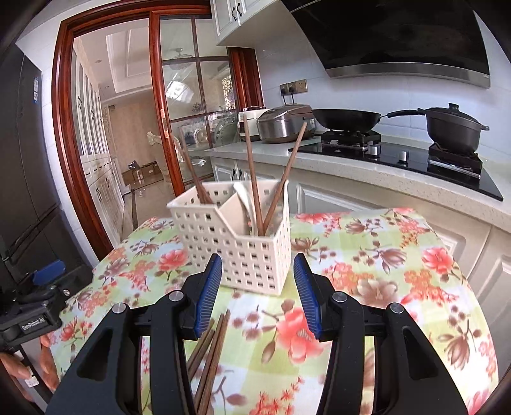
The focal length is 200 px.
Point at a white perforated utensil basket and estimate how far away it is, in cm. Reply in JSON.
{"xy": [256, 264], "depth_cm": 24.5}
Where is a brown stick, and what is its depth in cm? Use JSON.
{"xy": [302, 132], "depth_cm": 24.6}
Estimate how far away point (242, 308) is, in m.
0.256
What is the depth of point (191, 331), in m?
0.064
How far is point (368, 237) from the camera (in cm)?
35.0
